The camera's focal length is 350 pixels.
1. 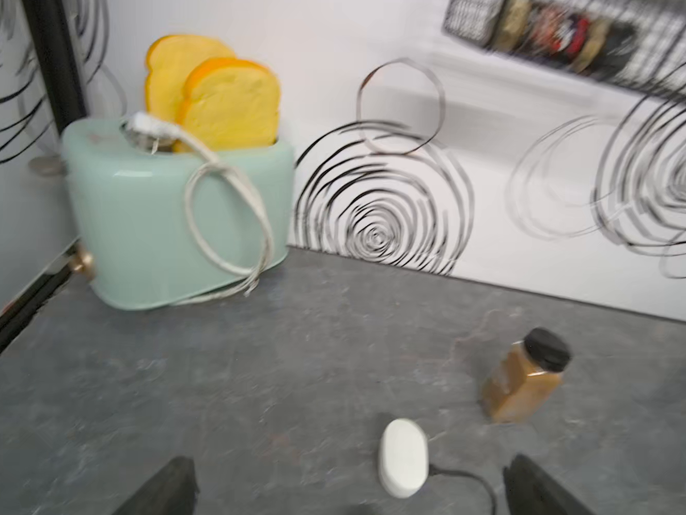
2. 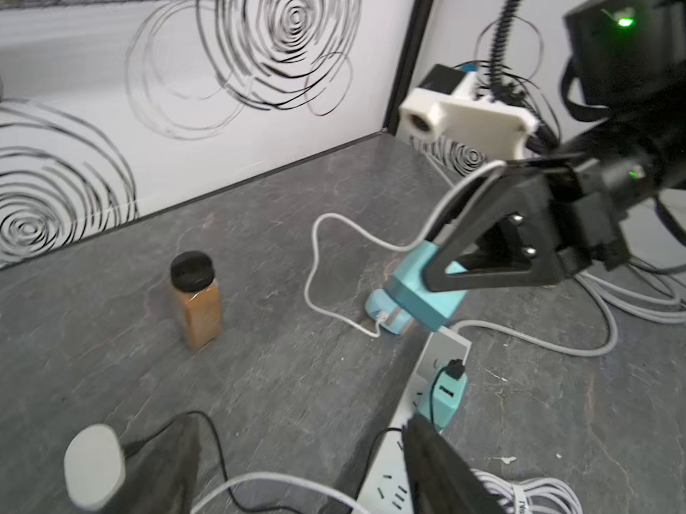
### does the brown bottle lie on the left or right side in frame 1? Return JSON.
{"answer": "right"}

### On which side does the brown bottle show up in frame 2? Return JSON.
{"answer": "left"}

